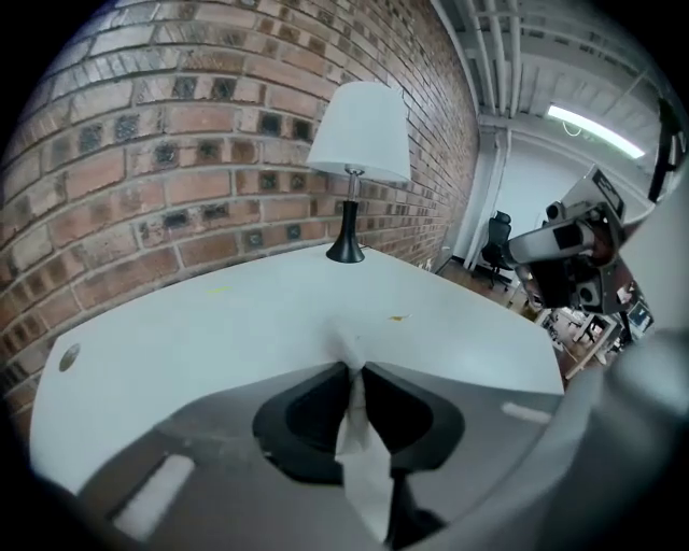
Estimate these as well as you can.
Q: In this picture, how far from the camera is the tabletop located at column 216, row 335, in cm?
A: 15.9 centimeters
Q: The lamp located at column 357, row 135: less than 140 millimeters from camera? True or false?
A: false
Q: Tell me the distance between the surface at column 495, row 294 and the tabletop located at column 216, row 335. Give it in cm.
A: 283.6 centimeters
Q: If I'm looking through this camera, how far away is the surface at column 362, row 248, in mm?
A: 478 millimeters
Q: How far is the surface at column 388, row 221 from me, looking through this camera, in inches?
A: 27.1 inches
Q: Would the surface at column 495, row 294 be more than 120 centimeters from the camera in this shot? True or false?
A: true
